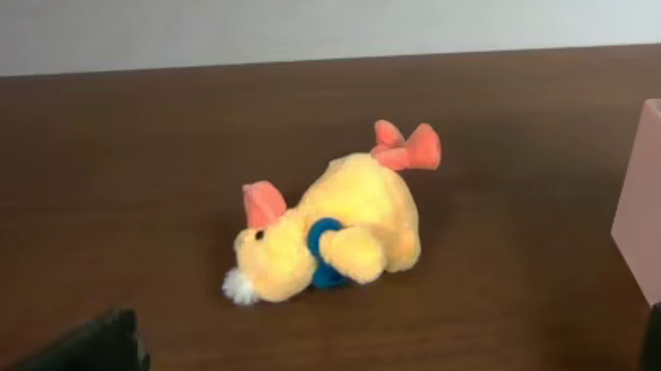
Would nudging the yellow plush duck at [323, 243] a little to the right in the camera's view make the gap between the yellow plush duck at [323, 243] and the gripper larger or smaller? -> smaller
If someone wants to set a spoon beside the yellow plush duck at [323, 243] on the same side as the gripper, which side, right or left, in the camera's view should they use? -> right
